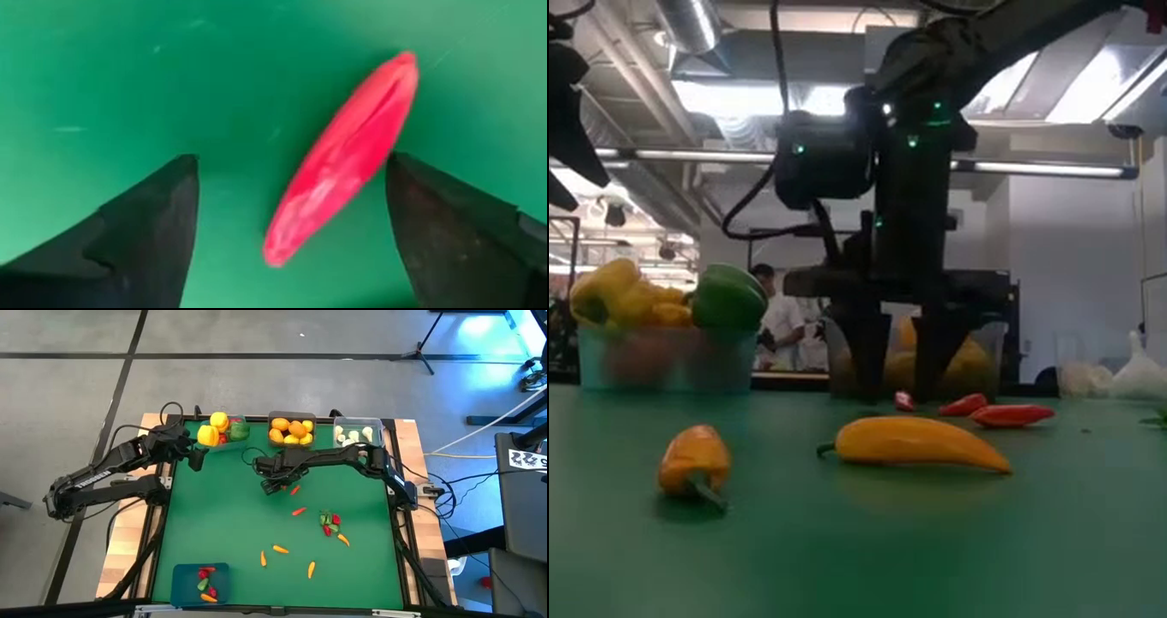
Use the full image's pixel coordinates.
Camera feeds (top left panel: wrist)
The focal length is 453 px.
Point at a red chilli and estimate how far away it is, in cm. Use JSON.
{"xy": [344, 157], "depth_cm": 10.9}
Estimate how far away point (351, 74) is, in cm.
11.5
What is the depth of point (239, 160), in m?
0.121
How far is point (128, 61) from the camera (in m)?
0.115
